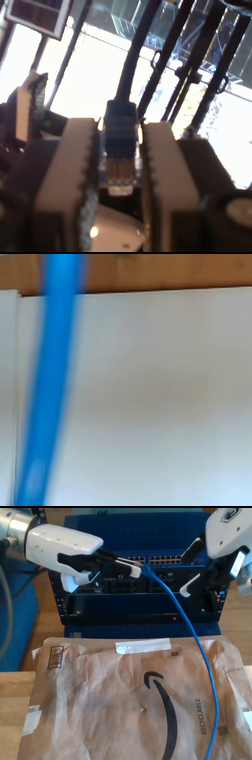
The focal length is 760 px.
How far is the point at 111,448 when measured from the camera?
6.229ft

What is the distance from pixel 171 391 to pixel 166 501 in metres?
0.305

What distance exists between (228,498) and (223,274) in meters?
0.649

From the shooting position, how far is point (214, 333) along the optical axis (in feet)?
6.845

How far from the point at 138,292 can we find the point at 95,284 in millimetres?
122

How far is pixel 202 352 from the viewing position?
6.736 feet

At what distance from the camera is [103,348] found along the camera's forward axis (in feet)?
6.723

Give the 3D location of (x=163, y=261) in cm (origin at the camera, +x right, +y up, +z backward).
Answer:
(10.1, 31.9, -208.6)

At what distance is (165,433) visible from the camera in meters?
1.923

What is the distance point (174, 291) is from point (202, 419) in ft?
1.335

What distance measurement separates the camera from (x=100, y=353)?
2.042m

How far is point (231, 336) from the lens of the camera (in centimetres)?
208.6

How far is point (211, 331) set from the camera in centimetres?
209.1

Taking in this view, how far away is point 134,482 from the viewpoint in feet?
6.080

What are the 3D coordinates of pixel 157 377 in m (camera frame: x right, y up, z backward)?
(0.081, 0.007, -2.008)

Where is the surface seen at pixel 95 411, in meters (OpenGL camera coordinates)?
(-0.077, -0.080, -1.953)

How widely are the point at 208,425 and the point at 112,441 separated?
245mm
